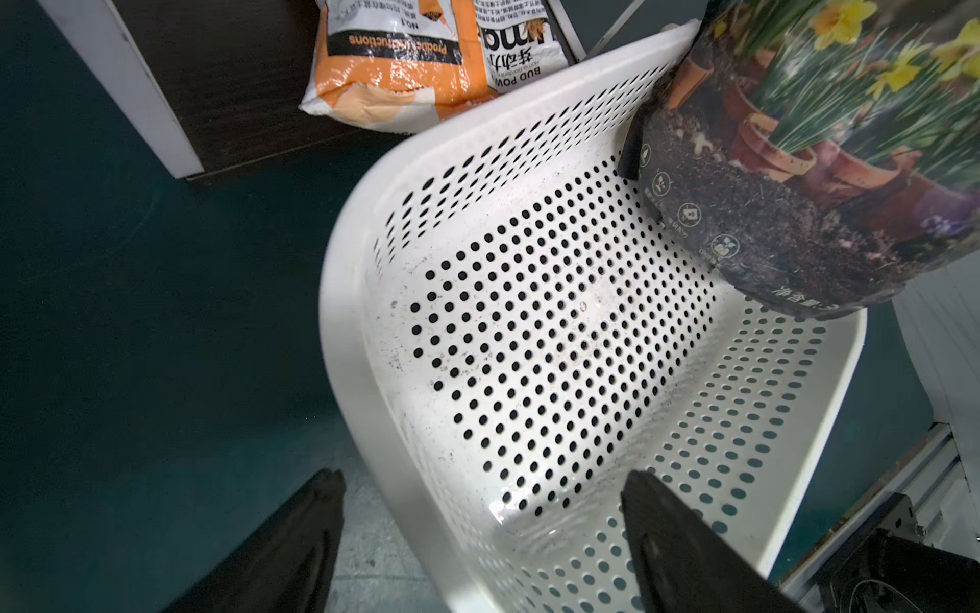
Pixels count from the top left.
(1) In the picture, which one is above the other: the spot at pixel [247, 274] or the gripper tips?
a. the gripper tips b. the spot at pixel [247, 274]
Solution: b
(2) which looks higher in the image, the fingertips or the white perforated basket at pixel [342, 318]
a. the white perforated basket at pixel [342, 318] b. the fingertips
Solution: a
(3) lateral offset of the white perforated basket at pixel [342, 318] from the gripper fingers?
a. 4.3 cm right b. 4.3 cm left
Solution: b
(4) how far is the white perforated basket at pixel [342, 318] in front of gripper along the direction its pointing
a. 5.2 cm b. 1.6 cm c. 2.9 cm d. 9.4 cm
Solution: c
